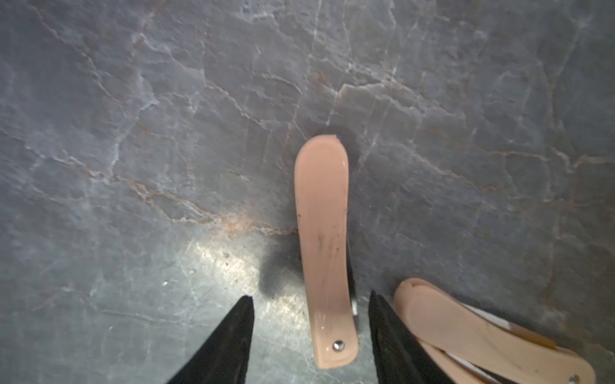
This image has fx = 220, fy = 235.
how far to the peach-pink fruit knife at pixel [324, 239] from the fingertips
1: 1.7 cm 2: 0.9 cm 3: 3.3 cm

3

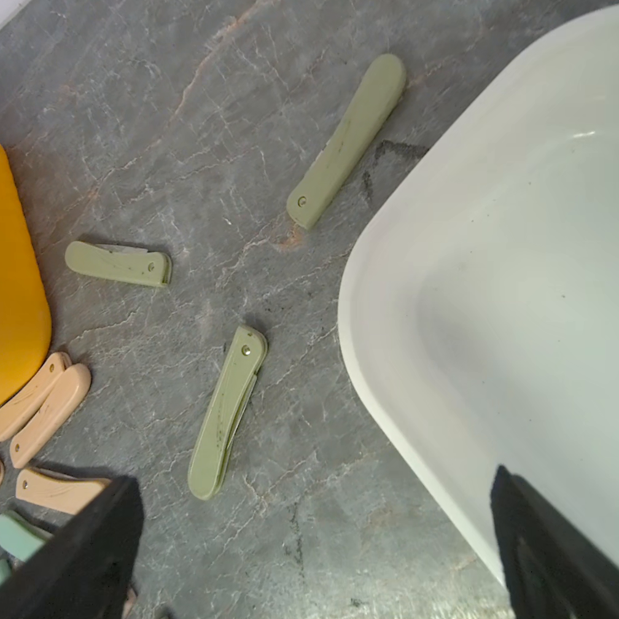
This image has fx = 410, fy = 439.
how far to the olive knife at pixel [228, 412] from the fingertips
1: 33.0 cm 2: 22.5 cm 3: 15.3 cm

3

